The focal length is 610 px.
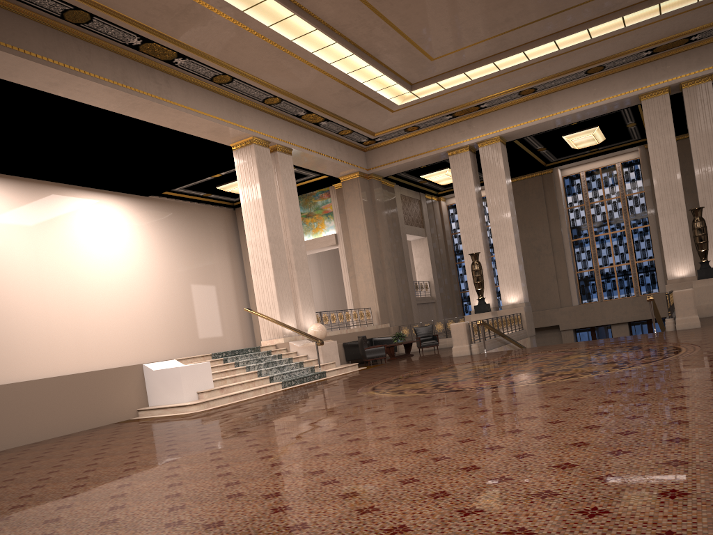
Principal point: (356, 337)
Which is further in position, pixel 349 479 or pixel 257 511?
pixel 349 479

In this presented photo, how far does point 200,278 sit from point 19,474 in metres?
15.8

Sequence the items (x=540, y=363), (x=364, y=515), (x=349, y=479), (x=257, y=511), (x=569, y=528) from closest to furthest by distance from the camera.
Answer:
1. (x=569, y=528)
2. (x=364, y=515)
3. (x=257, y=511)
4. (x=349, y=479)
5. (x=540, y=363)

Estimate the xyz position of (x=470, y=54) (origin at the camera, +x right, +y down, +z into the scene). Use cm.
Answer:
(287, -714, 1546)

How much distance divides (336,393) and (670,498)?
7.62m

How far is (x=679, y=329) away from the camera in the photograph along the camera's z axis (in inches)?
495

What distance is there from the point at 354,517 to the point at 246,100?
14557 millimetres

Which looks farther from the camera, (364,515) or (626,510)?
(364,515)

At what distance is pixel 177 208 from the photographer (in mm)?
21159

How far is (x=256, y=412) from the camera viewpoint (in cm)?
909

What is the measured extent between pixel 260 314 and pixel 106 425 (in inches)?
218

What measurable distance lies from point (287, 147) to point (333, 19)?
189 inches

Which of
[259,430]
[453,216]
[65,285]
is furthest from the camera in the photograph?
[453,216]

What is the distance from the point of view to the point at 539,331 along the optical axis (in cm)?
2602

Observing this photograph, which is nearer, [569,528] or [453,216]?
[569,528]

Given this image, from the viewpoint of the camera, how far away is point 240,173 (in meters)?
16.2

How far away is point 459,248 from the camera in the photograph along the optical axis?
91.1 feet

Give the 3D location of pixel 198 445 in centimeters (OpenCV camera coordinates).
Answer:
(-169, 115, 656)

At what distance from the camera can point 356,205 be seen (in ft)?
69.1

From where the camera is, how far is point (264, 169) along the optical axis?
16180 mm

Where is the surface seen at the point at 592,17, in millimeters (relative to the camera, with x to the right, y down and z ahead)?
(5555, -7536, 14414)

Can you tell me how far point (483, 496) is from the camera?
3180 mm

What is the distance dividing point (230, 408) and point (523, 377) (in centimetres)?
484
